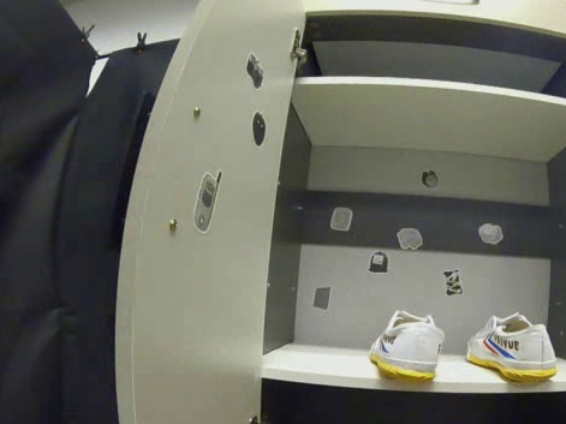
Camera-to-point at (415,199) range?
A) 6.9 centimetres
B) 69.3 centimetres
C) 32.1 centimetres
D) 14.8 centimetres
B) 69.3 centimetres

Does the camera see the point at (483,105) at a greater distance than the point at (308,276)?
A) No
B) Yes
A) No

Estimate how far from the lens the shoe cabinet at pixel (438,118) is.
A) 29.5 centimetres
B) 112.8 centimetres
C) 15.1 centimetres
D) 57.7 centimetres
D) 57.7 centimetres

